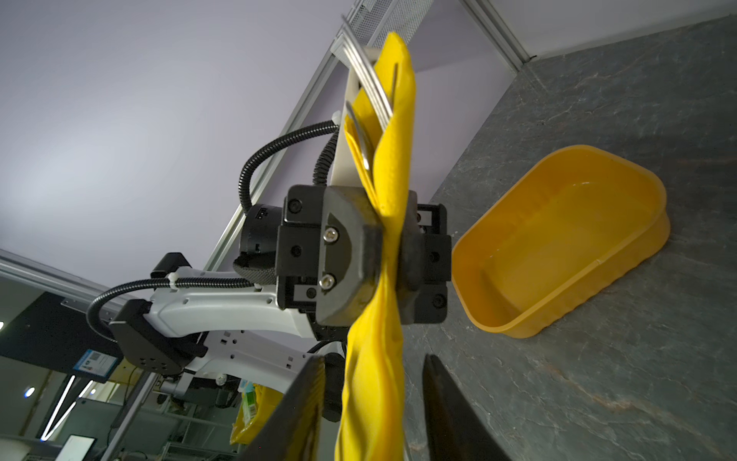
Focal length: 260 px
Input: Could you estimate how far the rigid yellow tub at <558, 239> is from the camera?
Output: 36.6 centimetres
Input: From the camera, how far is the spot at <675, 275>?
Output: 25.9 centimetres
Input: Tell me the distance from the viewpoint to the spot at <466, 89>.
Output: 67.3 centimetres
